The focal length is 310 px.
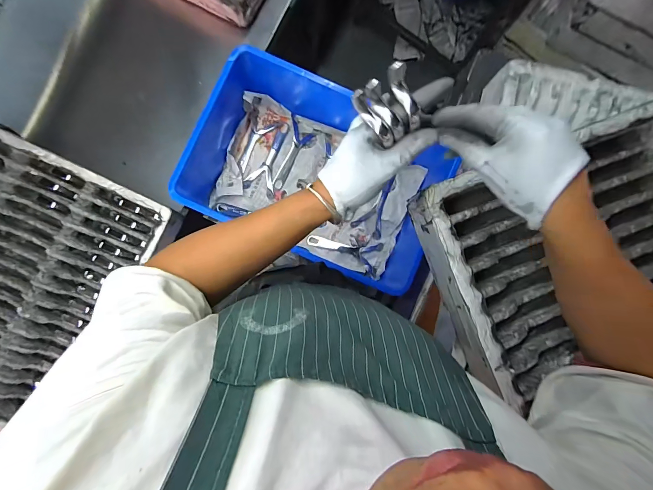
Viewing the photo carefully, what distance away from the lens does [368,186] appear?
11.31 inches

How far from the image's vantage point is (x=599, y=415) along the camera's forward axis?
25.2 centimetres

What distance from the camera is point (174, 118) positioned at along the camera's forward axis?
2.492 ft

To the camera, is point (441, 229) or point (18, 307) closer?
point (441, 229)

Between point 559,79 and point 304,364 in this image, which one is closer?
point 304,364

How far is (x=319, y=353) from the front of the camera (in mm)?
241

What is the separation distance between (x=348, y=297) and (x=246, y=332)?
0.152m

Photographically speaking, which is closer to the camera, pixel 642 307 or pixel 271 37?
pixel 642 307

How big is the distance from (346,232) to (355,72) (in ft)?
3.196

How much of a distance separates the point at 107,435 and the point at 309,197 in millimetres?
228

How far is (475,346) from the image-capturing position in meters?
0.404

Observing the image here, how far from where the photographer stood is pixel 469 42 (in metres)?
1.289

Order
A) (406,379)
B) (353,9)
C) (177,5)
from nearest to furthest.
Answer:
(406,379) → (177,5) → (353,9)

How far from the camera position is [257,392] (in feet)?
0.651

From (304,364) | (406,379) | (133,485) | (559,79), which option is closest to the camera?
(133,485)

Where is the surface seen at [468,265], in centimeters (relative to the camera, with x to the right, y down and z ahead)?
(18.2, 2.7, 39.1)

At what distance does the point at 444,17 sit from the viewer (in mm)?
1301

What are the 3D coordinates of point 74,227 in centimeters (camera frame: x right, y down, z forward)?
(-52.6, -3.6, 63.8)

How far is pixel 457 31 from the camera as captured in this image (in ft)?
4.267

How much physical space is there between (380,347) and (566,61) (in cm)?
126.6

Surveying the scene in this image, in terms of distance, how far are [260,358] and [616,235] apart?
0.485 m

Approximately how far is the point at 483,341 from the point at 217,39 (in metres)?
0.911

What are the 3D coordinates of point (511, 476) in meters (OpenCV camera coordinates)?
(0.047, 0.059, 0.078)
